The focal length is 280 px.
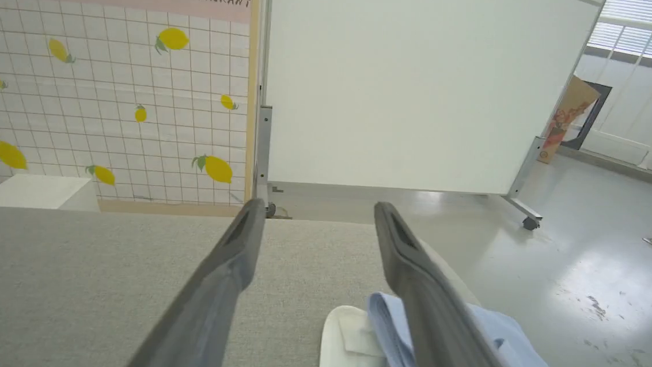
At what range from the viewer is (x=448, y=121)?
3.724ft

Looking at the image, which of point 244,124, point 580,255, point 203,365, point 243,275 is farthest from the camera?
point 580,255

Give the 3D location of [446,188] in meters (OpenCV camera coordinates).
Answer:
(0.533, 0.021, 1.290)

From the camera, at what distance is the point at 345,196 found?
4.173 feet

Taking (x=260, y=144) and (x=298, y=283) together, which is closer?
(x=298, y=283)

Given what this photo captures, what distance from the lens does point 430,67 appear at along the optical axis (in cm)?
102.3

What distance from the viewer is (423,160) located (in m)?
1.199

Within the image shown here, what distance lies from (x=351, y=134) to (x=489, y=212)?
2.552ft

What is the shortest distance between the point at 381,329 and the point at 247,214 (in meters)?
0.187

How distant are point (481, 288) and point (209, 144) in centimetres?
94.8

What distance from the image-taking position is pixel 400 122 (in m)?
1.102

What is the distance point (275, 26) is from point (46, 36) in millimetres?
599

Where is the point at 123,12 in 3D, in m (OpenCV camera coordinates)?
(-0.492, -0.418, 0.646)

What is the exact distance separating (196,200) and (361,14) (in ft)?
2.643

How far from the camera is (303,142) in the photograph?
1.072 meters

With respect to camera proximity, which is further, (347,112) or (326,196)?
(326,196)

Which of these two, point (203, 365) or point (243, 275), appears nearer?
point (203, 365)

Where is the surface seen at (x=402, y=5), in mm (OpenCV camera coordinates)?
(247, -571, 914)

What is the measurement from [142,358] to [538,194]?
199.9 centimetres

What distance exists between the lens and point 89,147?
0.779 metres

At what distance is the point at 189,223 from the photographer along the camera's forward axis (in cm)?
39.1

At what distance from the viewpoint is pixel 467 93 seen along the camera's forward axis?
1.092 metres

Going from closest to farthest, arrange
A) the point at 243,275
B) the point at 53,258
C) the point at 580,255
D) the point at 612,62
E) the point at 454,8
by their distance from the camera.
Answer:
the point at 243,275, the point at 53,258, the point at 454,8, the point at 580,255, the point at 612,62
